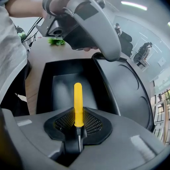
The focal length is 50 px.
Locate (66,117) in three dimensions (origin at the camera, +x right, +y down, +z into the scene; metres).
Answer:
(-0.030, 0.055, 0.072)

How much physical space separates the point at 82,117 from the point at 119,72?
14.0 cm

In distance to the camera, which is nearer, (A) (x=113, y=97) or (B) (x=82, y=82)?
(A) (x=113, y=97)

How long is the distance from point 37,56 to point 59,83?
0.811 ft

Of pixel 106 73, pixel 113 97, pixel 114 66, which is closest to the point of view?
pixel 113 97

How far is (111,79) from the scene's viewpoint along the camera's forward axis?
93mm

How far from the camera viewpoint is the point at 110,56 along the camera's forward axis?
0.057 metres

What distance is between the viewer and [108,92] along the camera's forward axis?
83mm

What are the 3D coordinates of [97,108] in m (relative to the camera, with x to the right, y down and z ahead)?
(0.031, 0.058, 0.120)

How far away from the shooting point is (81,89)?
128 mm

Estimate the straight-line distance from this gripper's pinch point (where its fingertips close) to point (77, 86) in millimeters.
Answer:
50

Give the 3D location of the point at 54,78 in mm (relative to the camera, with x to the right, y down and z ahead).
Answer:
(-95, -21, 139)

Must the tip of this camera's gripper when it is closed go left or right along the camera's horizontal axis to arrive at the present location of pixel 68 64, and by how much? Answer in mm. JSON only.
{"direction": "left", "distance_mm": 24}

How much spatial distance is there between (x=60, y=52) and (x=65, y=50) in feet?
0.128

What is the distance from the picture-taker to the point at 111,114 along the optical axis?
66 mm

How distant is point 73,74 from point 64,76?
3.1cm

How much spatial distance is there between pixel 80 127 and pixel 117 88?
0.385 feet

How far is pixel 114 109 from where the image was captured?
0.231 feet

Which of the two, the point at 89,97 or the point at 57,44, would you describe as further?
the point at 57,44

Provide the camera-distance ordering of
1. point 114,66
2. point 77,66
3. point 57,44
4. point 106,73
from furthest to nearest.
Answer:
point 57,44, point 77,66, point 114,66, point 106,73

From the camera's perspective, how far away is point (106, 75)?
95 millimetres

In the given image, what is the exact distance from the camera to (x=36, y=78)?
0.127m

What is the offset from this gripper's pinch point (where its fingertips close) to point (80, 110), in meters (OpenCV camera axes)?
(0.008, 0.010, 0.003)

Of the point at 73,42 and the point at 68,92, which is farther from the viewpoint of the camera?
the point at 68,92

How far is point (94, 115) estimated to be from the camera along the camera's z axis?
69 millimetres

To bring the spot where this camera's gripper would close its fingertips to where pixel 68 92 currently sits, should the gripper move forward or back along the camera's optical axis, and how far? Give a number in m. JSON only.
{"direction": "forward", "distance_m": 0.021}
